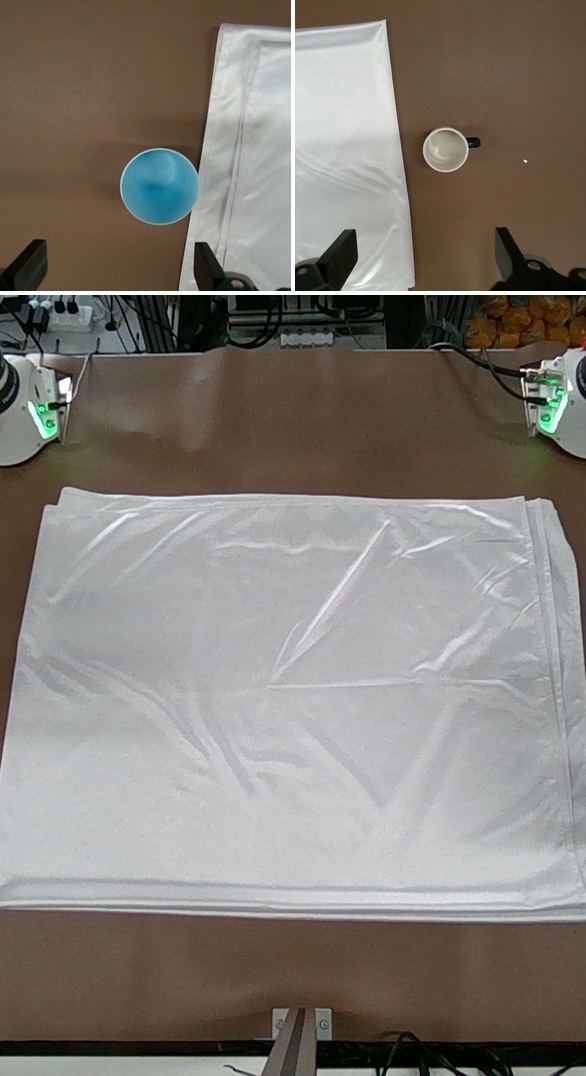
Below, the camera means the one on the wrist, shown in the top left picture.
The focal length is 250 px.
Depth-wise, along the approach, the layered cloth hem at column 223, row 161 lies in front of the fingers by 15.7 cm.
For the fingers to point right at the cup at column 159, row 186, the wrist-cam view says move up.
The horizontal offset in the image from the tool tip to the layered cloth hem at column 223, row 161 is 11.9 cm to the right.
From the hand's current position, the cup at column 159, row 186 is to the right.
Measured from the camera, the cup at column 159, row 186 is 32.4 cm away.
